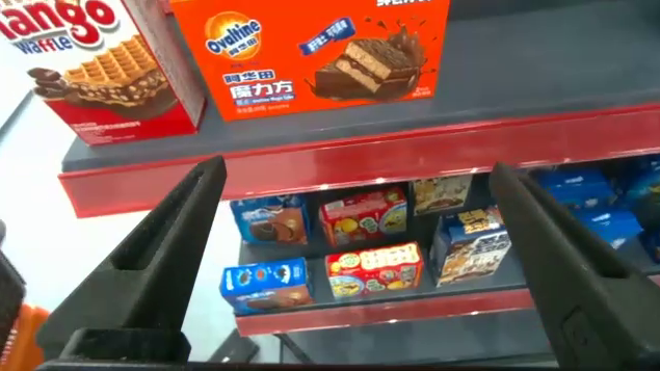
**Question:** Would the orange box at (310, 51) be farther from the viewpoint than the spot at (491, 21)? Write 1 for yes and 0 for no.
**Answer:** 0

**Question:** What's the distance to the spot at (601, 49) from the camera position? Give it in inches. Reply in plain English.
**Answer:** The depth of the spot at (601, 49) is 11.6 inches.

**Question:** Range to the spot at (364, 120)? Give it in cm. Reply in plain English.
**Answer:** From the lens, the spot at (364, 120) is about 27.3 centimetres away.

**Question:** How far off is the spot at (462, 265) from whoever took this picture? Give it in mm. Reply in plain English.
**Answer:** The distance between the lens and the spot at (462, 265) is 540 millimetres.

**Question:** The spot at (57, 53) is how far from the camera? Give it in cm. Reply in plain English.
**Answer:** Measured from the camera, the spot at (57, 53) is 22.8 centimetres away.

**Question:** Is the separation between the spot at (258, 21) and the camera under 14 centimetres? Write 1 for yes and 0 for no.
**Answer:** 0

